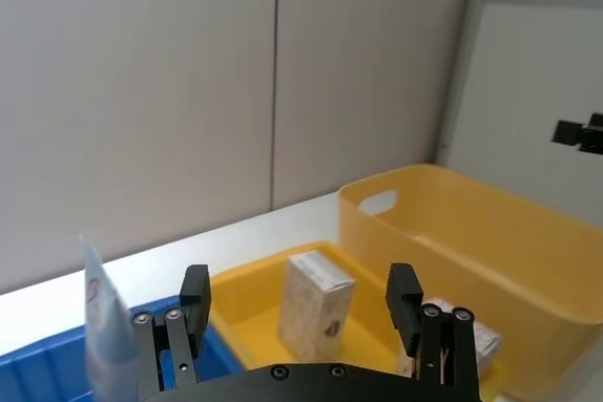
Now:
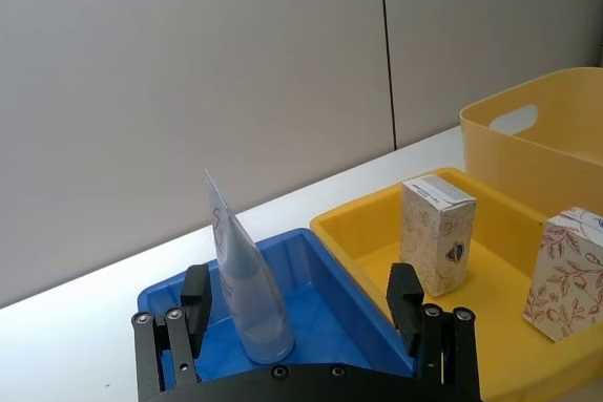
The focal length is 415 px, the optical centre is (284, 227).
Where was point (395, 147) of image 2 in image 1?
[271, 208]
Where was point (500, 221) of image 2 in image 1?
[369, 298]
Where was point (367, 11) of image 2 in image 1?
[260, 81]
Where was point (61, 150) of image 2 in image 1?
out of view
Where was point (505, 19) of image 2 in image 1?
[372, 110]
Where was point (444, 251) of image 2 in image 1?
[324, 328]
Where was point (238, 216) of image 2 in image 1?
[103, 268]
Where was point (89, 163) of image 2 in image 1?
out of view
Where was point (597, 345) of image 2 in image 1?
out of view
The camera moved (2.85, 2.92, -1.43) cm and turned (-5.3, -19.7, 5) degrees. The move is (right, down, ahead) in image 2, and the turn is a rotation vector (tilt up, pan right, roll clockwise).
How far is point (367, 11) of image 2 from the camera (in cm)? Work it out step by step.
Match in image 1: (260, 81)
Lens distortion: small
Without the rotation = (260, 81) rotated by (5.3, 19.7, -5) degrees = (392, 26)
Parallax in x = 392 - 367 = 25 px
Pixels from centre = 392 - 284 = 108 px
Depth = (focal length × move right - pixels from centre × move ahead) / parallax = (415 × 2.85 - 108 × (-1.43)) / 25 = (1182.75 - (-154.44)) / 25 = 1337.19 / 25 = 53.5 cm
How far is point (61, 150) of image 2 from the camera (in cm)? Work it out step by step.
Match in image 1: out of view, so can't triangulate
Estimated depth ≈ 44.7 cm
